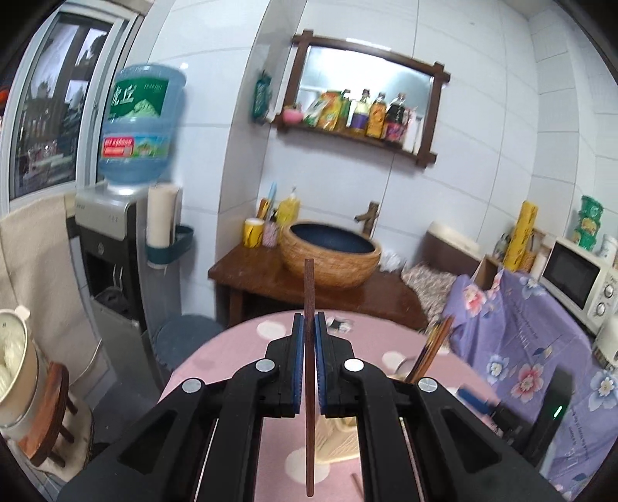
Q: Which one is closer to the lens, pixel <264, 115> or pixel <131, 293>, in this image? Format: JSON
A: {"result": "pixel <131, 293>"}
Q: Pixel <481, 268> or pixel <252, 97>, which one's closer? Format: JSON
A: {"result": "pixel <252, 97>"}
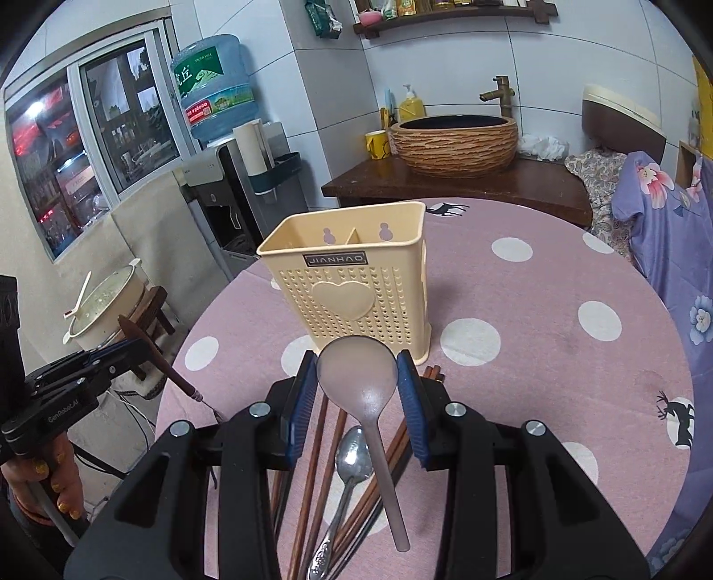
Q: Which one is closer to the lens, pixel <397, 184> or pixel <350, 267>, in this image? Format: JSON
A: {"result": "pixel <350, 267>"}
Q: Pixel <452, 327> or pixel <328, 105>, which one's closer? Format: JSON
A: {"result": "pixel <452, 327>"}
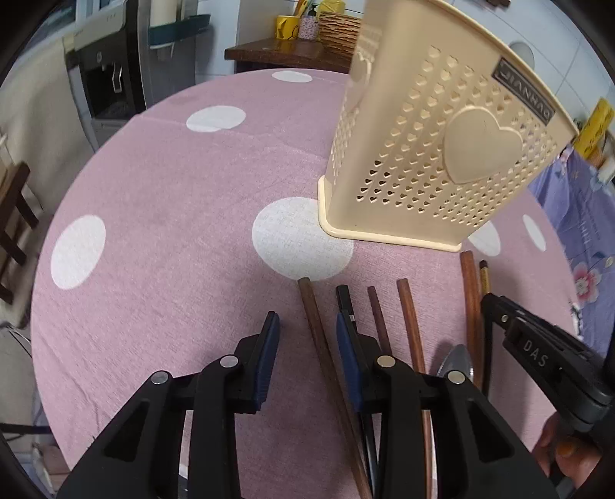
Q: Which one is closer to the lens, pixel <272, 274> or pixel <396, 242>, in this image? Format: JSON
A: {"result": "pixel <272, 274>"}
Q: Pixel <246, 142> or pixel <345, 289>, which one's closer? Format: JSON
A: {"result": "pixel <345, 289>"}
